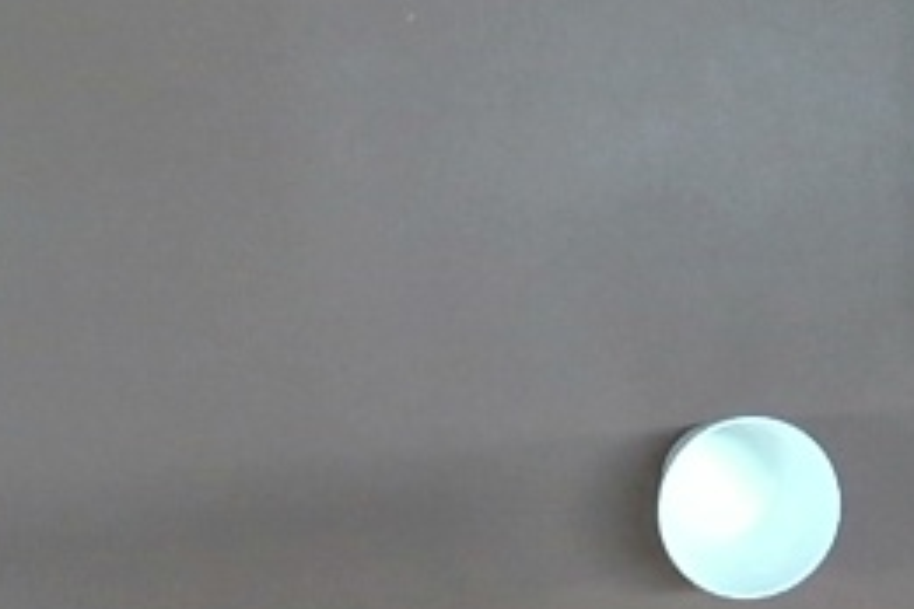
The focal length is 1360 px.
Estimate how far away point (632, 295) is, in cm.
62.8
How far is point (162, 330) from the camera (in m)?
0.630
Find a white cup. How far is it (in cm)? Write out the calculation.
Location: (747, 484)
Endpoints: (660, 507), (838, 507)
Size in pixels = 838 − 660 = 178 px
Physical size ≈ 7.5 cm
Depth = focal length × physical size / size in pixels = 1360 × 7.5 / 178 = 57.3 cm
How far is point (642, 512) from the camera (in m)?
0.644
